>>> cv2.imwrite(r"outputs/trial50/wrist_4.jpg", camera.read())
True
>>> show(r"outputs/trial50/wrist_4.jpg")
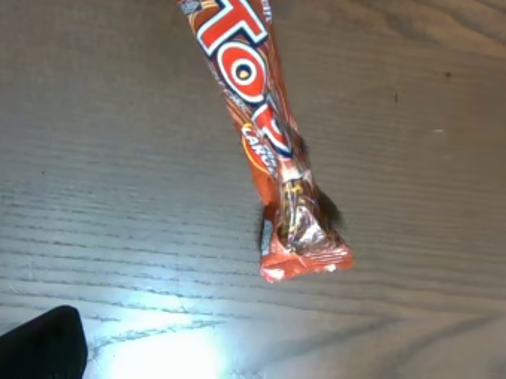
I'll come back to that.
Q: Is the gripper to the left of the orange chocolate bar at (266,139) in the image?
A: no
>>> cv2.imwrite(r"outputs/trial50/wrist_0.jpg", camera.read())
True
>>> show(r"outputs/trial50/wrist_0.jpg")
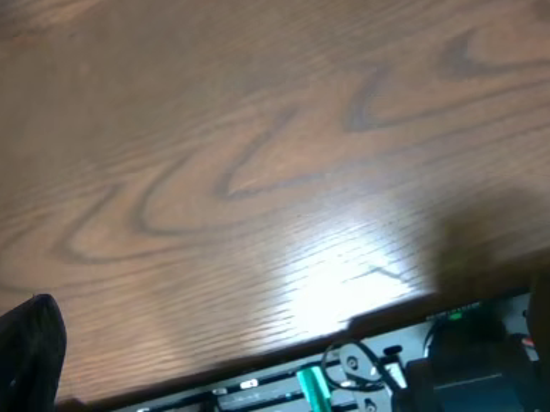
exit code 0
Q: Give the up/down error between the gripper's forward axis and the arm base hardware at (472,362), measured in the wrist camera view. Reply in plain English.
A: About 5.3 inches down.
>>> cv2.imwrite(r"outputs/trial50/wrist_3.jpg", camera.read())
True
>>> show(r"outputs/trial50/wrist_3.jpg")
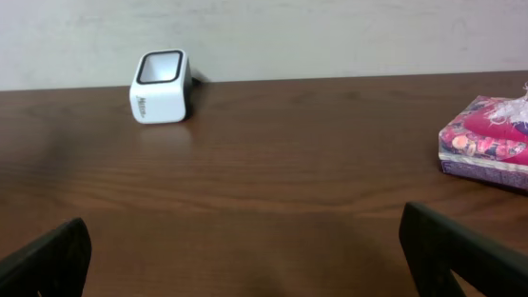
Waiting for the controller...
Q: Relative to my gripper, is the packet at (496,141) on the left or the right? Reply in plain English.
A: Hmm, right.
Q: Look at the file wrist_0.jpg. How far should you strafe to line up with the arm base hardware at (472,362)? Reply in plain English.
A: Looks like 4.1 inches to the right.
